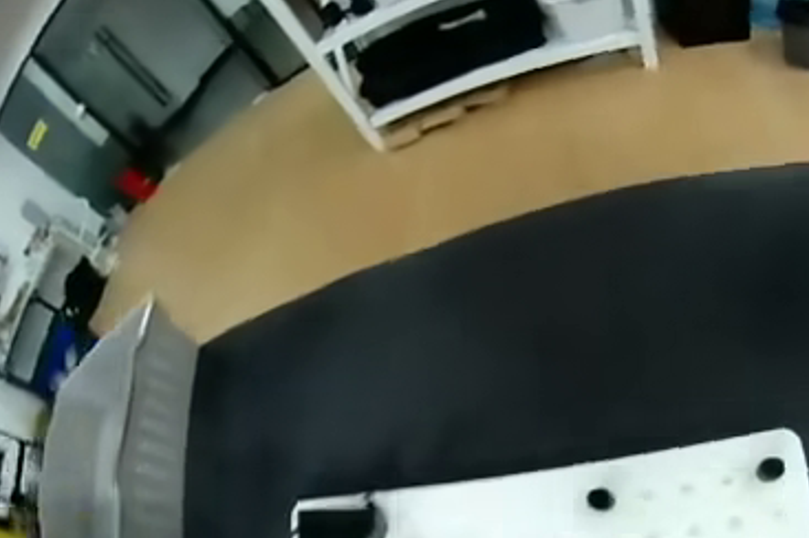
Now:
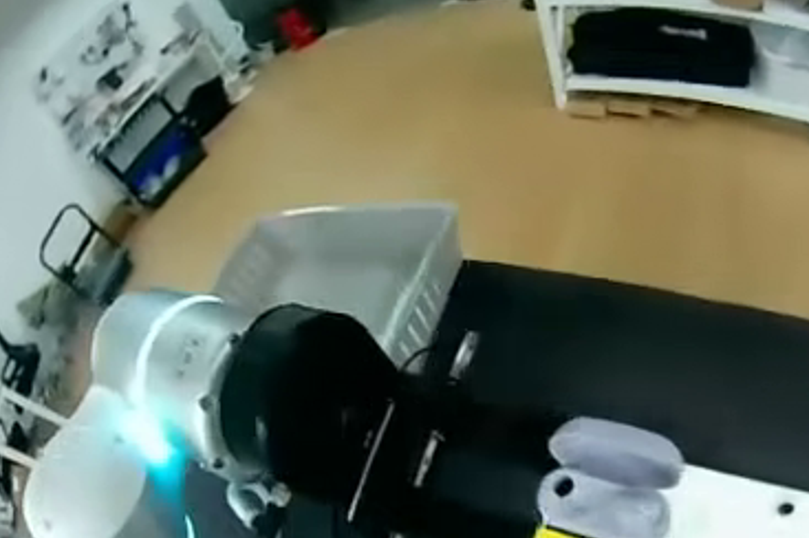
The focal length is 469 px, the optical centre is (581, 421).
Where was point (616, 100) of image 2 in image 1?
[426, 116]
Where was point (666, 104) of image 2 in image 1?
[476, 97]
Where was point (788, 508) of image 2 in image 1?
[604, 496]
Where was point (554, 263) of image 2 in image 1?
hidden
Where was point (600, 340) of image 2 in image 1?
[311, 366]
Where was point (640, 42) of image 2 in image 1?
[426, 51]
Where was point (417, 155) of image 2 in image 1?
[266, 254]
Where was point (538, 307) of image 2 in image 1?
[256, 360]
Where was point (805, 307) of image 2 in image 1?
hidden
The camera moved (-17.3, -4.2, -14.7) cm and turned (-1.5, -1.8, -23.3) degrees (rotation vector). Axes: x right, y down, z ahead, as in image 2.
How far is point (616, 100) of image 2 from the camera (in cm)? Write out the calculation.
In image 1: (426, 116)
Lens distortion: too large to triangulate
Estimated depth ≈ 162.8 cm
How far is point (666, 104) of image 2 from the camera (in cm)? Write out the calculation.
In image 1: (476, 97)
Lens distortion: too large to triangulate
Estimated depth ≈ 158.6 cm
